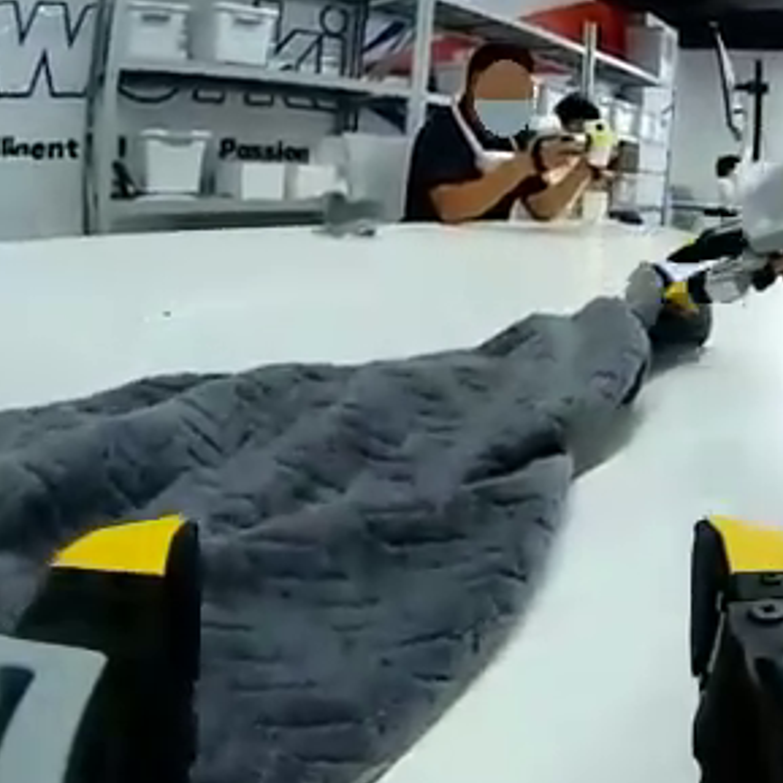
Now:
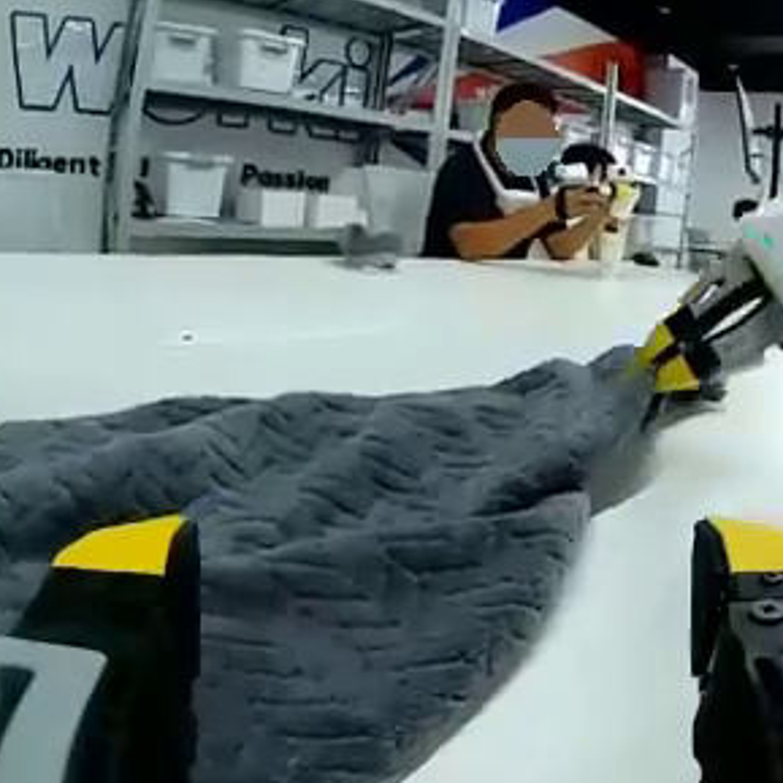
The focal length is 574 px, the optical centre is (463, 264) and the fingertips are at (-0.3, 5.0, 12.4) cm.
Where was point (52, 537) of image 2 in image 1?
[27, 528]
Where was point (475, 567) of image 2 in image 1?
[458, 539]
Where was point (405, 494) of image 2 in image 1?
[386, 463]
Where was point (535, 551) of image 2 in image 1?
[518, 518]
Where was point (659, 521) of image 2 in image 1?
[646, 480]
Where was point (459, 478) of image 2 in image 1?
[441, 443]
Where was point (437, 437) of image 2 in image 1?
[418, 402]
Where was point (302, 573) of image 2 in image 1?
[279, 551]
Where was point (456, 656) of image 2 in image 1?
[440, 633]
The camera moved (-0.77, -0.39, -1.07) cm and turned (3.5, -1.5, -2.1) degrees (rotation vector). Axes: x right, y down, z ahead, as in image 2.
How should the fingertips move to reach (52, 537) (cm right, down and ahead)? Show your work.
In image 1: (27, 528)
Lens distortion: too large to triangulate
Depth ~ 18.6 cm
Right of the camera ~ -18.5 cm
Down from the camera ~ 12.3 cm
Offset = (right, down, depth) - fingertips = (-18.5, 12.3, 18.6) - (-0.3, 5.0, 12.4) = (-18.2, 7.3, 6.2) cm
Is that point where the fingertips would close? no
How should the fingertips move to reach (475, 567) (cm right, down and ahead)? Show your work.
In image 1: (458, 539)
Lens distortion: too large to triangulate
Depth ~ 24.1 cm
Right of the camera ~ 0.6 cm
Down from the camera ~ 14.1 cm
Offset = (right, down, depth) - fingertips = (0.6, 14.1, 24.1) - (-0.3, 5.0, 12.4) = (0.9, 9.1, 11.7) cm
Is that point where the fingertips would close? no
